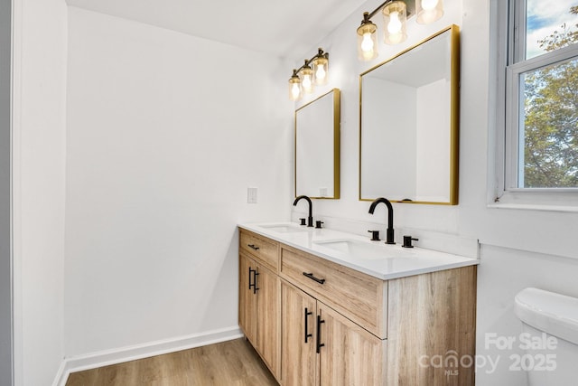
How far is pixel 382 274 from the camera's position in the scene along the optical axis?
922 millimetres

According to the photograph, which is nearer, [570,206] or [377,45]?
[570,206]

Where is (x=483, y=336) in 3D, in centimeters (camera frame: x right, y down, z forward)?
(74, 55, 113)

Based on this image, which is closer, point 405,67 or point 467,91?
point 467,91

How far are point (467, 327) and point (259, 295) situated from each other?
118cm

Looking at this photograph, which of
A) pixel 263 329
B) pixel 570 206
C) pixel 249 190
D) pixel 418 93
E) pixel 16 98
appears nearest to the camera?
pixel 570 206

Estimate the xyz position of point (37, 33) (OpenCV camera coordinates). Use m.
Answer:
(-1.15, -0.72, 1.35)

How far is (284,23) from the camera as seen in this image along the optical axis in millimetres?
2012

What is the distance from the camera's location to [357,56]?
1.84m

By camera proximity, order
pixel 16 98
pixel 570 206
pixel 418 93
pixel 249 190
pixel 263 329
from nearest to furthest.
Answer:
pixel 570 206 < pixel 16 98 < pixel 418 93 < pixel 263 329 < pixel 249 190

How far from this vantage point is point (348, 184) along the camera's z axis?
1.93 meters

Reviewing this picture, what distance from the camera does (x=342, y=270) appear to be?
1.12 m

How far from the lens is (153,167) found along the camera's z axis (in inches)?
81.8

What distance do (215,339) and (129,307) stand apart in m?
0.66

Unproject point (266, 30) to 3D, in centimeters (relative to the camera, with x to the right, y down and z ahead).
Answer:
(-16, -114, 209)

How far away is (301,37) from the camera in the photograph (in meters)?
2.17

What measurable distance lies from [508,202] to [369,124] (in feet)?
2.74

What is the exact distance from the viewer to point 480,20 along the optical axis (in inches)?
45.8

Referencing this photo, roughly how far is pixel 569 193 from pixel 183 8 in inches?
84.1

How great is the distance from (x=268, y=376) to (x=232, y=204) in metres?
1.19

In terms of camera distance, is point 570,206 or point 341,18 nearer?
point 570,206

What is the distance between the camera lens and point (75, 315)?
74.1 inches

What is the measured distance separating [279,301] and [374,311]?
2.51 ft
